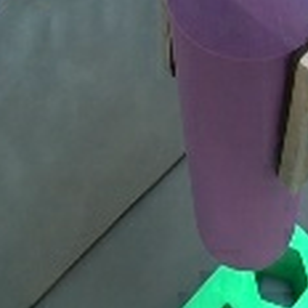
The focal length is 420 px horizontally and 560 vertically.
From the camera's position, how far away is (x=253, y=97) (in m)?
0.112

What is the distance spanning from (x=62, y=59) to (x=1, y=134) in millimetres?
81

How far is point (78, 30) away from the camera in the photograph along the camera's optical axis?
45.1 cm

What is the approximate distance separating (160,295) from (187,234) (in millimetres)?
61

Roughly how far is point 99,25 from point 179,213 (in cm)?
17.6

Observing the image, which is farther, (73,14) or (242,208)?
(73,14)

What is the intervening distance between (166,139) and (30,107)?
15.4 cm

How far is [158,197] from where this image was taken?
1.604ft

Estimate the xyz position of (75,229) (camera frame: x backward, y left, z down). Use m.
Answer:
(-0.452, 0.081, 0.061)

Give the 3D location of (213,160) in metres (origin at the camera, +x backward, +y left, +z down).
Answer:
(-0.136, -0.020, 0.002)

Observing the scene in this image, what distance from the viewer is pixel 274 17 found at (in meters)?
0.112

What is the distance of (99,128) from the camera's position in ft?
1.503

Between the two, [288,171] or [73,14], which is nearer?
[288,171]

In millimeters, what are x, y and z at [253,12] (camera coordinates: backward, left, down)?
(-115, -28, -30)

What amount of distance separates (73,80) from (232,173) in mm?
331

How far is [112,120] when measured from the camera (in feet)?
1.527

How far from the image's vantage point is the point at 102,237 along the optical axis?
0.471m

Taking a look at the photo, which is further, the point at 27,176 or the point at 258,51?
the point at 27,176

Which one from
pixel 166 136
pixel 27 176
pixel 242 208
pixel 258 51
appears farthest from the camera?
pixel 166 136

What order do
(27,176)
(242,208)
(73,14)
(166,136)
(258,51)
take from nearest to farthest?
1. (258,51)
2. (242,208)
3. (27,176)
4. (73,14)
5. (166,136)

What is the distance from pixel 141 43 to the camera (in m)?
0.476

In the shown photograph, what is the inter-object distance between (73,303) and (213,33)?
1.200 ft

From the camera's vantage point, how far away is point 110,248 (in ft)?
1.518
